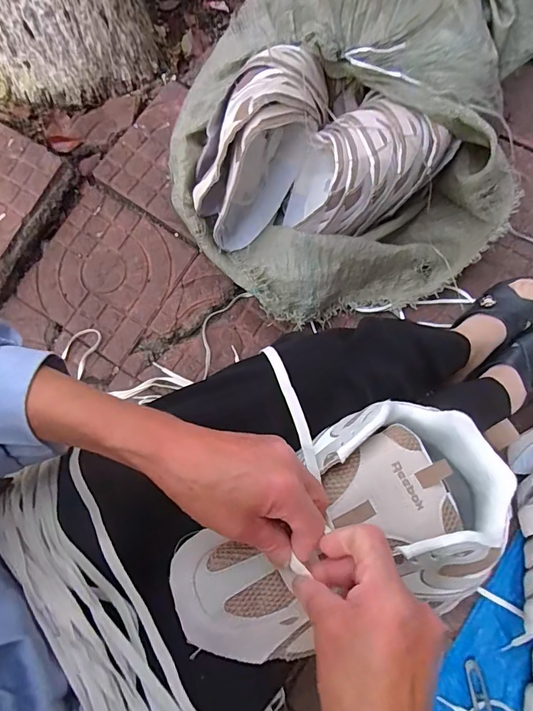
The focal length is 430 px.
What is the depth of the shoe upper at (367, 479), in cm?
29.7
